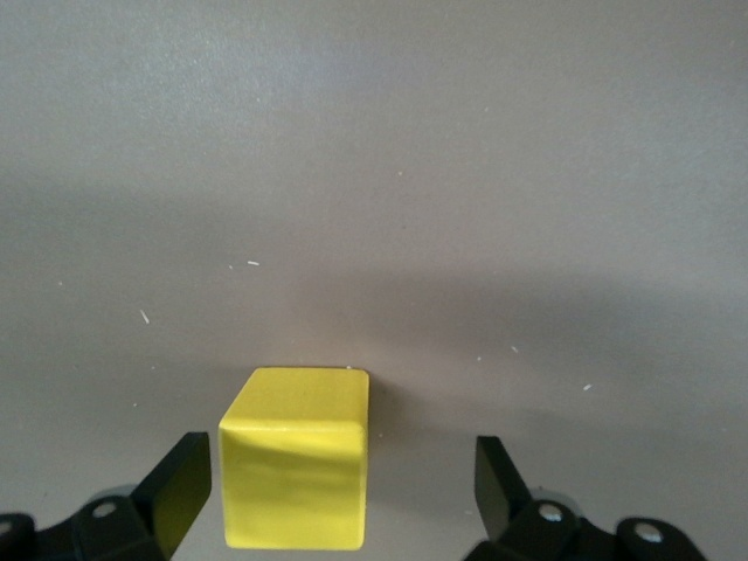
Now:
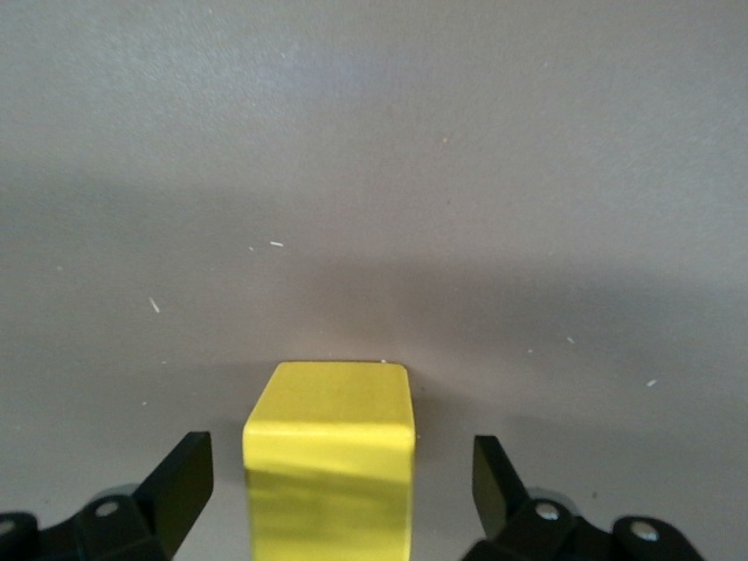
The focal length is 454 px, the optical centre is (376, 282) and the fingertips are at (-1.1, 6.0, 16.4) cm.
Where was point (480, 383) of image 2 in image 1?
[435, 387]
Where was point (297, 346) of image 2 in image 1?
[271, 354]
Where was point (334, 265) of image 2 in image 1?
[305, 282]
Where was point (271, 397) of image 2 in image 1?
[245, 398]
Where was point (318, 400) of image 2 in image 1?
[286, 401]
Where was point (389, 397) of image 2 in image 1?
[348, 399]
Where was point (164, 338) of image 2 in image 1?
[153, 346]
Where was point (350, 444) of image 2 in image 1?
[311, 438]
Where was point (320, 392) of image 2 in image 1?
[289, 394]
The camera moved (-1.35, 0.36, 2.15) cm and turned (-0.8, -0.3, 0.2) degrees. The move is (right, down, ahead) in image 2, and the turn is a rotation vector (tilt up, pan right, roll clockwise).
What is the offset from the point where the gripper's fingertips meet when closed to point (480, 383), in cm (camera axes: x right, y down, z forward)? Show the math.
In image 1: (435, 387)
Lens distortion: small
Without the rotation = (435, 387) rotated by (0.8, 0.3, -0.2) degrees = (438, 380)
Disparity in x = 438 - 480 = -42 px
Pixels from centre = 438 - 376 = 62 px
Depth = (focal length * move right - pixels from centre * move ahead) / disparity = (454 * (-1.35) - 62 * 2.15) / (-42) = (-612.9 - 133.3) / (-42) = -746.2 / (-42) = 17.8 cm
Right of the camera = (x - centre x) * depth / focal length = (480 - 376) * 17.8 / 454 = 4.1 cm
Down from the camera = (y - centre y) * depth / focal length = (383 - 282) * 17.8 / 454 = 4.0 cm
Offset = (right, down, depth) - fingertips = (4.1, 4.0, 17.8) - (-1.1, 6.0, 16.4) = (5.2, -2.0, 1.4) cm
Is that point where the fingertips would close? no
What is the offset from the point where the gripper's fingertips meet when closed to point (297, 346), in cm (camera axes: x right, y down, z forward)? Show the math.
In image 1: (271, 354)
Lens distortion: small
Without the rotation = (271, 354) rotated by (0.8, 0.3, -0.2) degrees = (274, 348)
Disparity in x = 274 - 297 = -23 px
Pixels from centre = 274 - 376 = -102 px
Depth = (focal length * move right - pixels from centre * move ahead) / disparity = (454 * (-1.35) - (-102) * 2.15) / (-23) = (-612.9 - (-219.3)) / (-23) = -393.6 / (-23) = 17.1 cm
Right of the camera = (x - centre x) * depth / focal length = (297 - 376) * 17.1 / 454 = -3.0 cm
Down from the camera = (y - centre y) * depth / focal length = (346 - 282) * 17.1 / 454 = 2.4 cm
Offset = (right, down, depth) - fingertips = (-3.0, 2.4, 17.1) - (-1.1, 6.0, 16.4) = (-1.9, -3.6, 0.7) cm
Is that point where the fingertips would close? no
